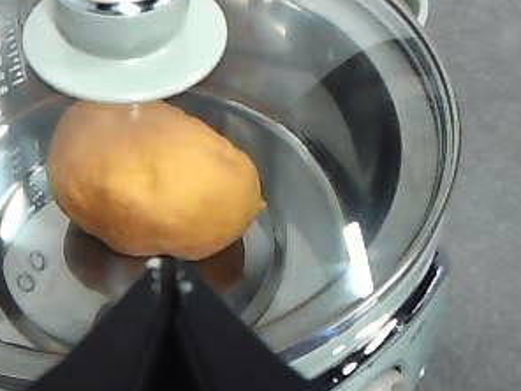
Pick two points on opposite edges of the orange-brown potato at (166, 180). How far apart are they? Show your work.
Actual size ≈ 8.8 cm
Endpoints: (50, 170), (258, 188)
Size in pixels = √((258 - 50)² + (188 - 170)²) = 209 px
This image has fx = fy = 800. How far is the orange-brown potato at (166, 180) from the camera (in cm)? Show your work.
Depth = focal length · actual size / size in pixels = 800 · 8.8 / 209 = 33.7 cm
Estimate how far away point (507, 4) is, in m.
0.545
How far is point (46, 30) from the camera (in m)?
0.282
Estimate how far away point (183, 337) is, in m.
0.103
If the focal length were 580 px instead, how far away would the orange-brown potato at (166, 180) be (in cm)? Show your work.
Depth = focal length · actual size / size in pixels = 580 · 8.8 / 209 = 24.4 cm
